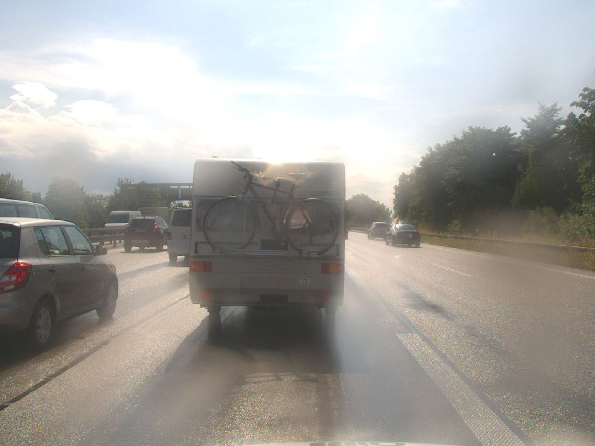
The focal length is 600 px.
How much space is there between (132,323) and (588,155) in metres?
23.9

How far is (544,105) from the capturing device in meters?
43.1

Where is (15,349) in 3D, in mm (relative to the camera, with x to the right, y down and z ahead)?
(-2932, 1252, 6397)

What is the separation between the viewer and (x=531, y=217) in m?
37.3

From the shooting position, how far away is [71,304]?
7.81m

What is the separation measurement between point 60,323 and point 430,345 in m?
4.58

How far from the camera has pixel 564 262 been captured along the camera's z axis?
23.7 m

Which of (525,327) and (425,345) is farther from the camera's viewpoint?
(525,327)

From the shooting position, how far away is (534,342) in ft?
25.3

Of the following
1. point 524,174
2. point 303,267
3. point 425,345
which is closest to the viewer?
point 425,345

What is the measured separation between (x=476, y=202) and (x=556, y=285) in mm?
34898

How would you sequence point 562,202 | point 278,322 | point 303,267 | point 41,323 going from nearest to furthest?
point 41,323 < point 303,267 < point 278,322 < point 562,202

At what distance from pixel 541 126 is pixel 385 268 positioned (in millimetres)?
26973

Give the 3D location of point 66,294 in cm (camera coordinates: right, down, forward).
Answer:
(-285, 85, 755)

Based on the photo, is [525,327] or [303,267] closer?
[303,267]

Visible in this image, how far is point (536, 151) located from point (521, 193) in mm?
5235

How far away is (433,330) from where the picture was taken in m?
8.66

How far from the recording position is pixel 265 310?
8413 mm

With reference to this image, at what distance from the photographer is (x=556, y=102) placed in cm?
4332

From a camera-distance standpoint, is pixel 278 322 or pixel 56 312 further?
pixel 278 322

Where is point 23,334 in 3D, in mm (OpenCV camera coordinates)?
(-2927, 1132, 6568)

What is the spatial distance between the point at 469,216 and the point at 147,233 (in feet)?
103

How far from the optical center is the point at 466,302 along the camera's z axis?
38.1 feet
